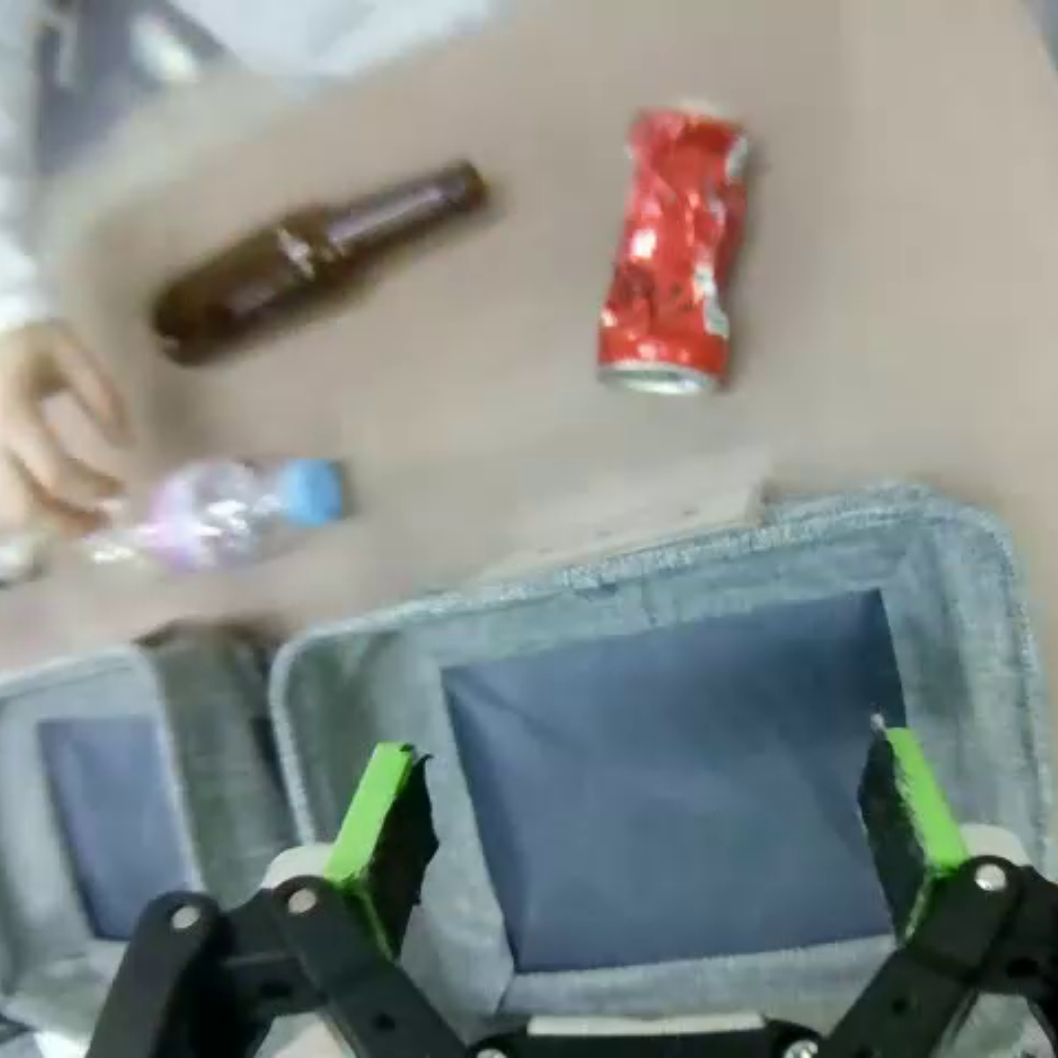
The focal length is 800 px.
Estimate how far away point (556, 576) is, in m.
0.274
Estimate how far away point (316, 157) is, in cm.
40.5
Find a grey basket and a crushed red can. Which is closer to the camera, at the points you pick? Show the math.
Grey basket: pixel (106, 781), depth ≈ 43.2 cm
Crushed red can: pixel (664, 329), depth ≈ 31.0 cm
Compare the depths: 31.0 < 43.2
Answer: crushed red can
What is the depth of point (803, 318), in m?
0.339
